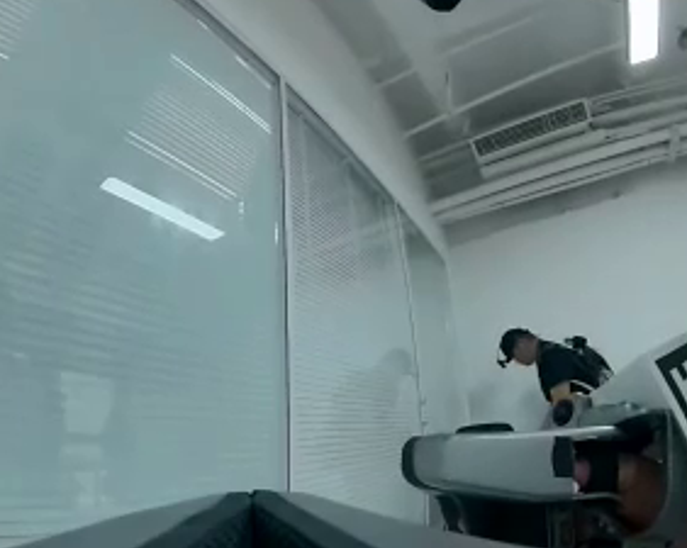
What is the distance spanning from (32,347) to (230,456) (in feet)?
1.519

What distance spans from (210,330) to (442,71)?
8.539ft

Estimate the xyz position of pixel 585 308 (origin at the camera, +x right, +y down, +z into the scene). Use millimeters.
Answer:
(1856, 221, 2692)

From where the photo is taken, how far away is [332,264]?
1.314m

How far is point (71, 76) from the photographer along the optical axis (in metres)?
0.576

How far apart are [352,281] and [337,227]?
21.4 centimetres

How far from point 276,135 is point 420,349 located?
1.318 meters

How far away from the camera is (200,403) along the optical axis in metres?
0.674

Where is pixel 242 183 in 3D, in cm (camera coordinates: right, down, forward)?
(-27.1, -25.5, 98.7)

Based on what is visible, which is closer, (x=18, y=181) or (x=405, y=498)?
(x=18, y=181)

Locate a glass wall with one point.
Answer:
(13, 252)

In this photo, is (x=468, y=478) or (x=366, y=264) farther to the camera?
(x=366, y=264)

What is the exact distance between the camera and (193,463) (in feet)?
2.017

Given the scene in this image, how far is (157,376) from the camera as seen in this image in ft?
1.977

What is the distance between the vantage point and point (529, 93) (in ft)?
9.125

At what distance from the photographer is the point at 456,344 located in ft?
9.334

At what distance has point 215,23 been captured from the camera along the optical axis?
3.590 ft

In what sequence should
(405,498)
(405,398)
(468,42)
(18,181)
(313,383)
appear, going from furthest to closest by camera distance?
(468,42) → (405,398) → (405,498) → (313,383) → (18,181)
